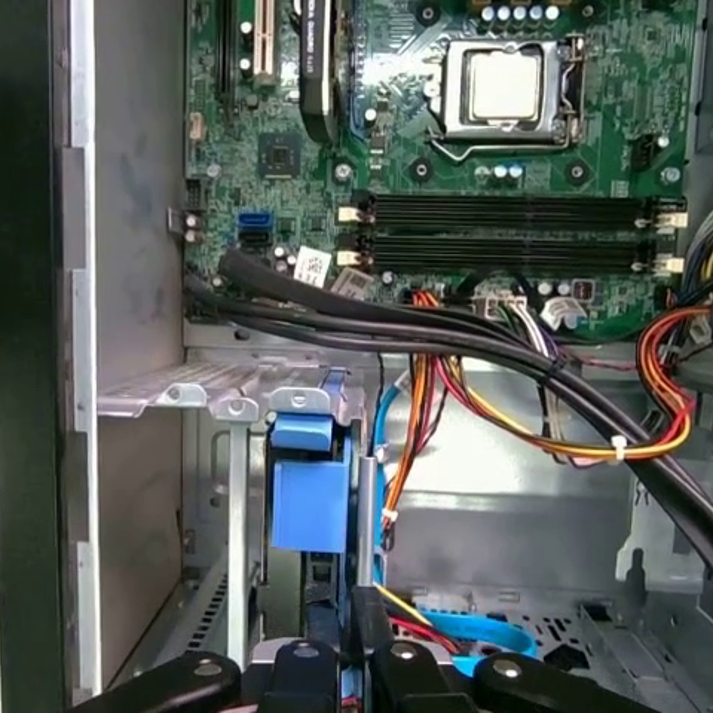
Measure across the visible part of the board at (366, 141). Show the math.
True span ≈ 24.5 cm
Opposite edges: (187, 141), (685, 141)
Span in the image = 685 - 187 = 498 px
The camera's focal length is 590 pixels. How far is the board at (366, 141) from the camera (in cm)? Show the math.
Depth = focal length * true span / span in the image = 590 * 24.5 / 498 = 29.0 cm
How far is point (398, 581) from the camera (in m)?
0.33
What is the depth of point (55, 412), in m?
0.16
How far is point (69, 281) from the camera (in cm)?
15.9
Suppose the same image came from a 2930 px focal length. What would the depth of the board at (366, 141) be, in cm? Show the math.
Depth = focal length * true span / span in the image = 2930 * 24.5 / 498 = 144.1 cm
